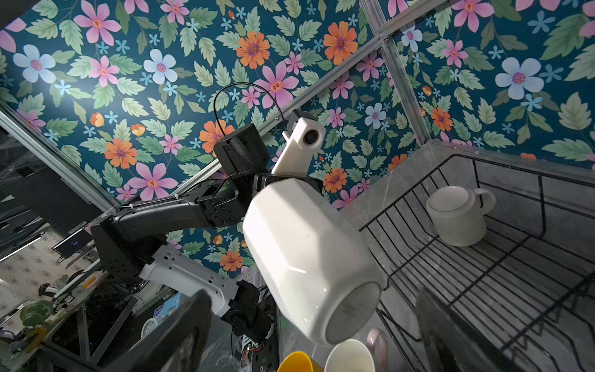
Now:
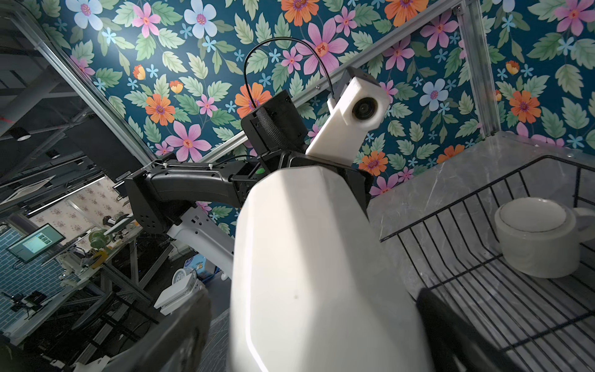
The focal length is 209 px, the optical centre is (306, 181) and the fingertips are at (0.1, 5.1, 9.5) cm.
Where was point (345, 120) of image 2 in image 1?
[299, 145]
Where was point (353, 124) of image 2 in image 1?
[305, 148]
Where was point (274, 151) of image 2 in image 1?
[242, 172]
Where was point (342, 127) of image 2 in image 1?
[297, 151]
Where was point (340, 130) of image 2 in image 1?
[296, 153]
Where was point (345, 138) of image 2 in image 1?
[300, 158]
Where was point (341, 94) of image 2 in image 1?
[292, 128]
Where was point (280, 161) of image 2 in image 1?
[255, 181]
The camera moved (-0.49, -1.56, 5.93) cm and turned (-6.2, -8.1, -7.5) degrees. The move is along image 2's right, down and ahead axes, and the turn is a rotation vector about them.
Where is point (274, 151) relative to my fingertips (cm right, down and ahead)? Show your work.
Match in image 1: (242, 172)
Lens distortion: small
Corrected for the turn = (242, 172) rotated by (6.2, 8.1, 7.5) degrees = (276, 144)
Parallax in y = 144 - 151 = -7 px, too small to triangulate
Depth ~ 25.4 cm
Right of the camera ~ -4.0 cm
Down from the camera ~ -3.4 cm
From the fingertips = (right, down, depth) - fingertips = (-4.0, -3.4, 25.4) - (0.1, 5.1, 9.5) = (-4.1, -8.5, 15.9) cm
Would the fingertips close on that exact spot? no
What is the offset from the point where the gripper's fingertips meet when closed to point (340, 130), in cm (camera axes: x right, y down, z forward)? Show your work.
Match in image 1: (296, 153)
Lens distortion: small
Corrected for the turn = (296, 153) rotated by (6.2, 8.1, 7.5) degrees = (331, 130)
Parallax in x = 331 - 340 = -9 px, too small to triangulate
Depth ~ 18.5 cm
Right of the camera ~ 3.0 cm
Down from the camera ~ -4.2 cm
From the fingertips = (right, down, depth) - fingertips = (3.0, -4.2, 18.5) - (0.1, 5.1, 9.5) = (2.9, -9.3, 9.0) cm
Would the fingertips close on that exact spot? no
